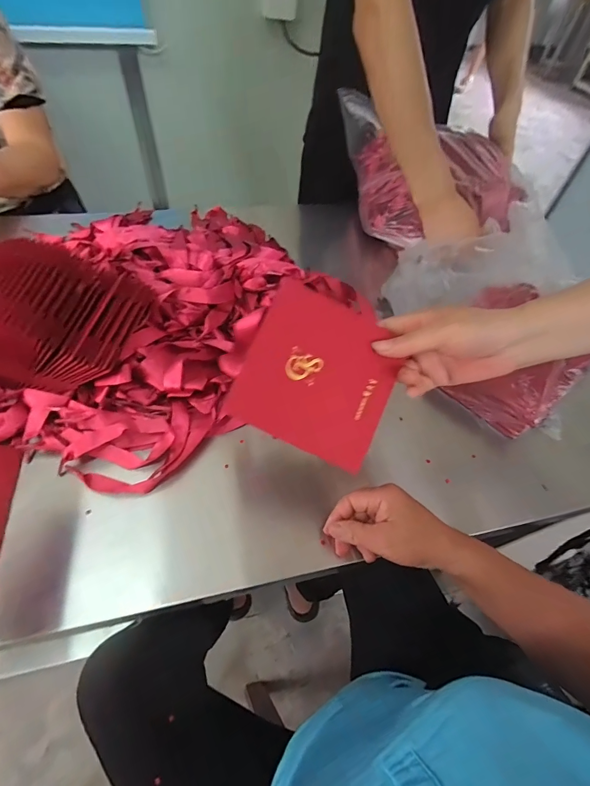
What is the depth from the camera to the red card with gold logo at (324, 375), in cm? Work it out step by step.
Edge pixels: (366, 307), (300, 450)
Physical size parallel to the image plane: about 14.6 cm
Size in pixels = sqrt((366 - 300)^2 + (450 - 307)^2) = 157 px
Focal length: about 370 px
Depth = focal length * physical size / size in pixels = 370 * 14.6 / 157 = 34.4 cm
